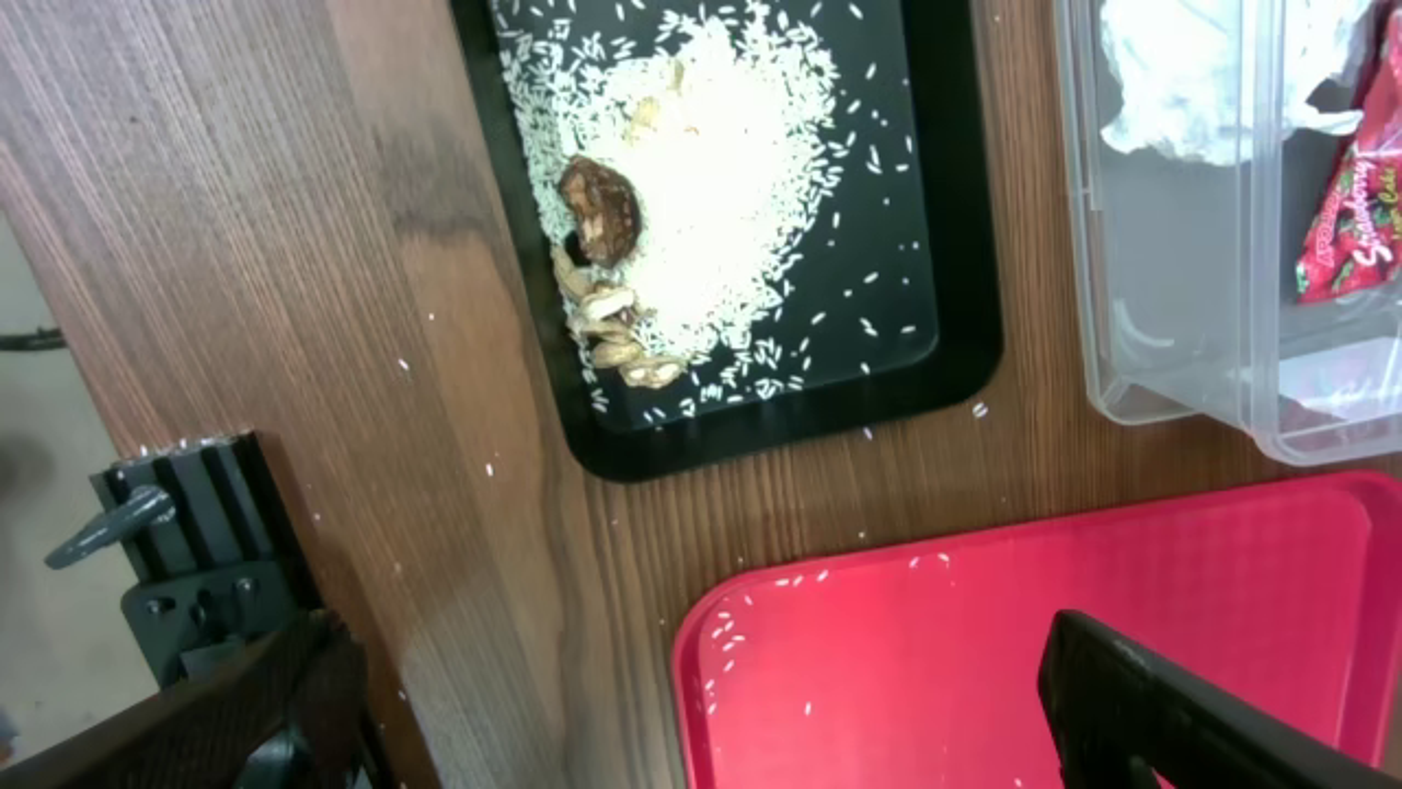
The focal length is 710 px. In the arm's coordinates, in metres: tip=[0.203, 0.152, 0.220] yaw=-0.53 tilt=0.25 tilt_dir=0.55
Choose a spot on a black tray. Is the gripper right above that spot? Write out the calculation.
Black tray: pixel (936, 369)
Going straight down, the gripper lands at: (639, 351)
Offset right in the picture ≈ 0.141 m
Offset up in the picture ≈ -0.010 m
Picture right, in the arm's axes = (cos(yaw), sin(yaw)) = (cos(-0.53), sin(-0.53)) = (0.863, -0.506)
Picture up, in the arm's axes = (-sin(yaw), cos(yaw)) = (0.506, 0.863)
Move = offset right × picture right + offset up × picture up = 0.141 × (0.863, -0.506) + (-0.010) × (0.506, 0.863) = (0.117, -0.080) m
Target = tip + move = (0.203, 0.152) + (0.117, -0.080) = (0.320, 0.072) m
Distance to move = √(0.117² + (-0.080)²) = 0.142 m
Lined up (within 0.02 m)? 0.142 ≥ 0.02, so no
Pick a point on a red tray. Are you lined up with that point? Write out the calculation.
Red tray: pixel (855, 658)
Going straight down, the gripper lands at: (639, 351)
Offset right in the picture ≈ 0.113 m
Offset up in the picture ≈ -0.169 m
Picture right, in the arm's axes = (cos(yaw), sin(yaw)) = (cos(-0.53), sin(-0.53)) = (0.863, -0.506)
Picture up, in the arm's axes = (-sin(yaw), cos(yaw)) = (0.506, 0.863)
Move = offset right × picture right + offset up × picture up = 0.113 × (0.863, -0.506) + (-0.169) × (0.506, 0.863) = (0.012, -0.203) m
Target = tip + move = (0.203, 0.152) + (0.012, -0.203) = (0.215, -0.051) m
Distance to move = √(0.012² + (-0.203)²) = 0.203 m
Lined up (within 0.02 m)? 0.203 ≥ 0.02, so no
